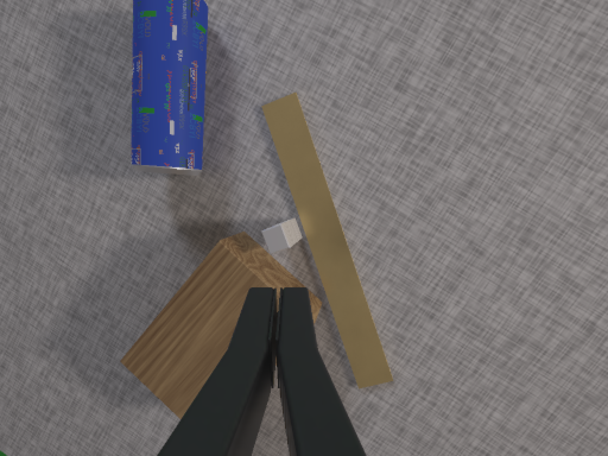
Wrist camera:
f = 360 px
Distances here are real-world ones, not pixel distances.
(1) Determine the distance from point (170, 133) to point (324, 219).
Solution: Roughly 5.3 inches
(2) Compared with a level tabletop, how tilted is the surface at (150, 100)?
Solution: Roughly 1 deg
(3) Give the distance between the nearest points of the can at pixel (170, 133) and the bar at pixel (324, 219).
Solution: Roughly 1.8 inches
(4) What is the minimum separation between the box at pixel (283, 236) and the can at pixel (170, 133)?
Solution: Roughly 2.9 inches
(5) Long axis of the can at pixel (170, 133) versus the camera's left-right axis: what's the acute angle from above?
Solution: Roughly 86 deg
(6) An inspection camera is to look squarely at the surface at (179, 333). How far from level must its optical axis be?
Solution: Roughly 90 deg
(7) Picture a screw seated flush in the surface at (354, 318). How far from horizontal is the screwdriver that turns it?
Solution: Roughly 90 deg
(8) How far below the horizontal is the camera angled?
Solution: Roughly 78 deg
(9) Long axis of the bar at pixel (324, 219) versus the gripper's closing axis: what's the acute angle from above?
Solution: Roughly 71 deg
